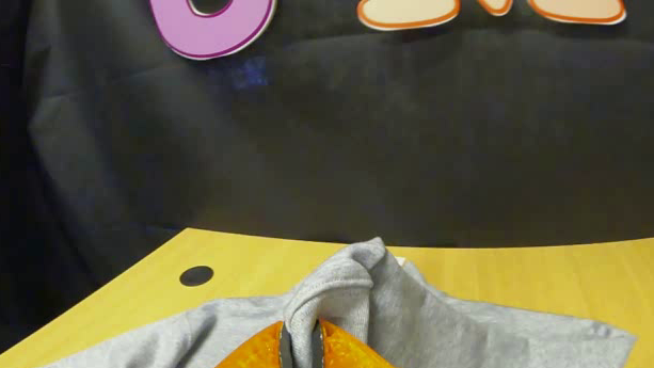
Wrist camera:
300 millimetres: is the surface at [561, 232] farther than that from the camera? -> yes
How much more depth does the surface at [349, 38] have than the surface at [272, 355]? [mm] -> Around 299 millimetres, I think.
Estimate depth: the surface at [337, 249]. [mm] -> 549 millimetres or so.
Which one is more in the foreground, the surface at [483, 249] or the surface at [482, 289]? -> The surface at [482, 289] sits closer.
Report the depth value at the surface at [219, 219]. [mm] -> Maybe 623 millimetres.
